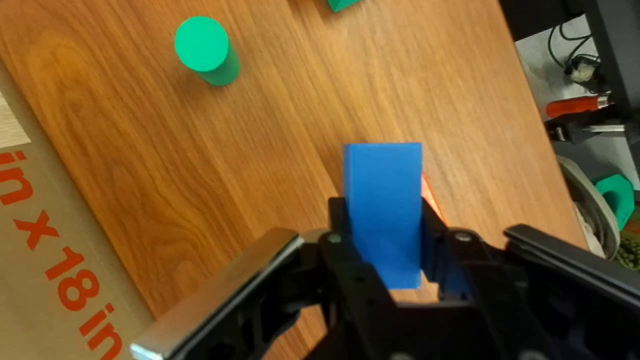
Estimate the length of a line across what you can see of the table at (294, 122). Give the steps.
True size: about 36.5 cm
Opposite edges: (63, 161), (527, 84)
Apparent size = sqrt((527 - 63)^2 + (161 - 84)^2) = 470 px
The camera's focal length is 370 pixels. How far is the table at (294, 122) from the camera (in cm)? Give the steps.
Depth = focal length * true size / apparent size = 370 * 36.5 / 470 = 28.7 cm
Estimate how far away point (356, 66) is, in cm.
28.5
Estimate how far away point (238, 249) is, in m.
0.295
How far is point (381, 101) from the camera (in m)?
0.290
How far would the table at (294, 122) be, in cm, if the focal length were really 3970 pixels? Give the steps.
Depth = focal length * true size / apparent size = 3970 * 36.5 / 470 = 308.3 cm
